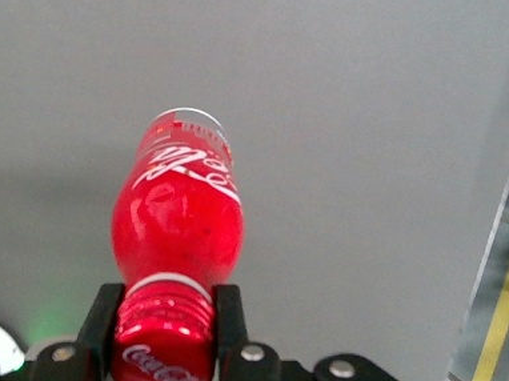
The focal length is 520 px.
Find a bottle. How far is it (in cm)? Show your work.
Location: (179, 211)
Edges: (114, 257), (236, 259)
Size in the image = sqrt((236 - 114)^2 + (259 - 257)^2) = 122 px
Actual size: about 3.8 cm
Distance from the camera = focal length * actual size / size in the image = 520 * 3.8 / 122 = 16.2 cm
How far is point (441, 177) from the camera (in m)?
0.660
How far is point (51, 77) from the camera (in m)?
0.630
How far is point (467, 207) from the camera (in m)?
0.670
